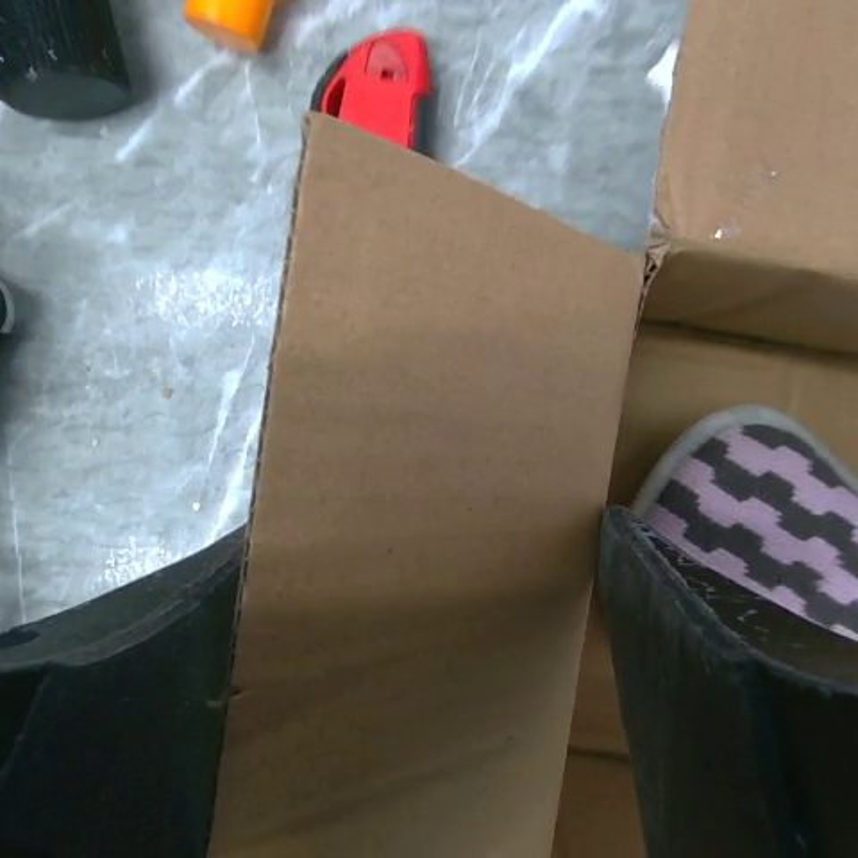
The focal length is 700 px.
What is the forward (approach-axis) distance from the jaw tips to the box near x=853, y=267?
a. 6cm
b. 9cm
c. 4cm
c

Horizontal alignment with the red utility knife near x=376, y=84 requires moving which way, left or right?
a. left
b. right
a

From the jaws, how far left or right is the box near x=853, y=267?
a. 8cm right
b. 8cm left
a

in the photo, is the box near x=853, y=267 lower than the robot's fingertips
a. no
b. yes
a

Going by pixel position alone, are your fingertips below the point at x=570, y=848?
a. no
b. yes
a

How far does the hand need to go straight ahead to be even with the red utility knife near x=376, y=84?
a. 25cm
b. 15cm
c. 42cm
b

